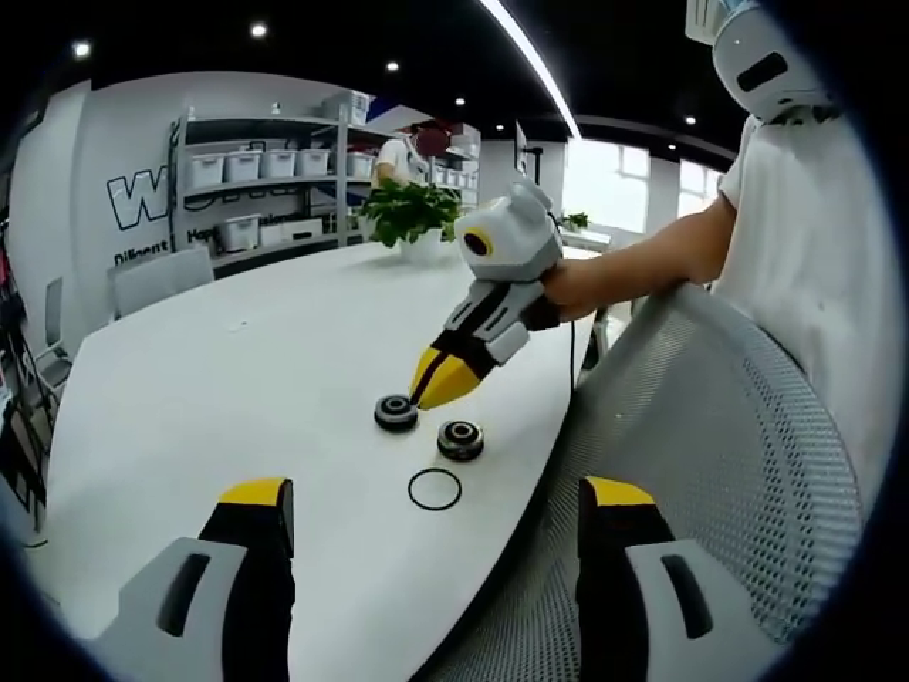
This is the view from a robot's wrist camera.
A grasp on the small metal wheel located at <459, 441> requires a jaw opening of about 4.1 cm.
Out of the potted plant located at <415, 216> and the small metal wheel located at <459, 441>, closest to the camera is the small metal wheel.
